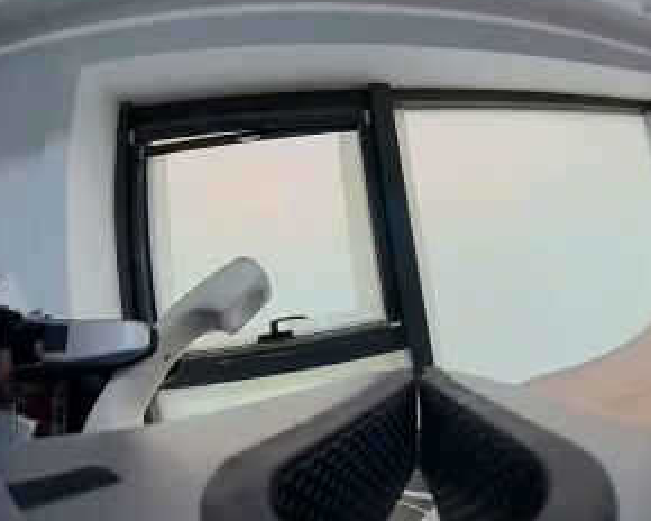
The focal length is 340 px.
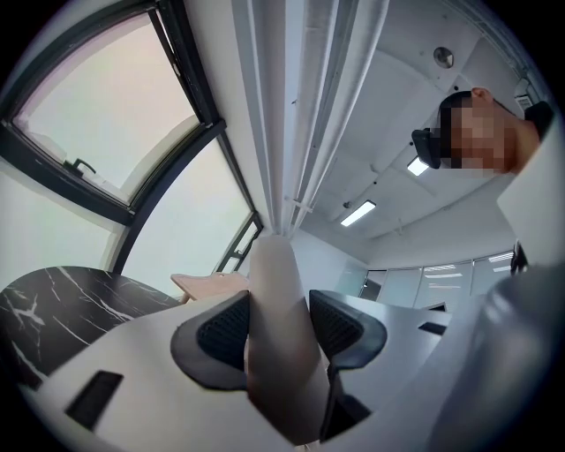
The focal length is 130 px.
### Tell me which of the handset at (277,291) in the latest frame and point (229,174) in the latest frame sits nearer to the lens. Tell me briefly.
The handset at (277,291) in the latest frame is nearer.

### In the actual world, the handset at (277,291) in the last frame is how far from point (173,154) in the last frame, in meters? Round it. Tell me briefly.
My estimate is 0.97 m.

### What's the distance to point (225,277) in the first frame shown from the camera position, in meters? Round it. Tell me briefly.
I'd estimate 0.26 m.

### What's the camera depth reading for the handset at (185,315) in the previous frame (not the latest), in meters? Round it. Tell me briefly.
The handset at (185,315) in the previous frame (not the latest) sits about 0.26 m away.

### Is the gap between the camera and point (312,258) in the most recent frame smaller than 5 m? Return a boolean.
true

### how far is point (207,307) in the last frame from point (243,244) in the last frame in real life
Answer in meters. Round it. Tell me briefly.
About 2.77 m, straight-line.

